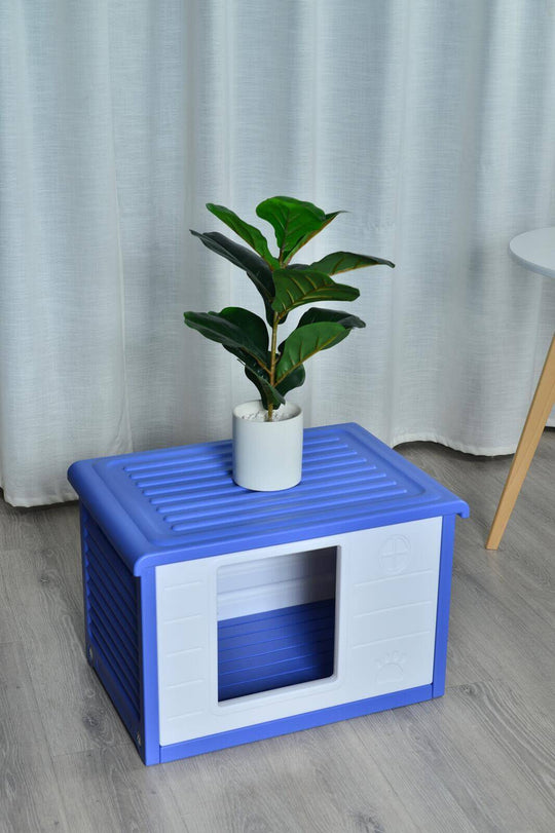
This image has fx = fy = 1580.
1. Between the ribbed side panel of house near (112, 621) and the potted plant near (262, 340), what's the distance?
0.53 metres
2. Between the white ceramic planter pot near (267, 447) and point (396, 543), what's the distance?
0.26 metres
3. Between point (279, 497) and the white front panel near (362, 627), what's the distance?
0.25 metres
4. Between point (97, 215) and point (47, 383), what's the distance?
0.37 metres
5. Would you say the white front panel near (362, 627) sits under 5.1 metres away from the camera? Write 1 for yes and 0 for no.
1
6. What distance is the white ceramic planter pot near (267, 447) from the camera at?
2.57 metres
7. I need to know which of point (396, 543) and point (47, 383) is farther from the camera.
point (47, 383)
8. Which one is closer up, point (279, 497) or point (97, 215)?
point (279, 497)
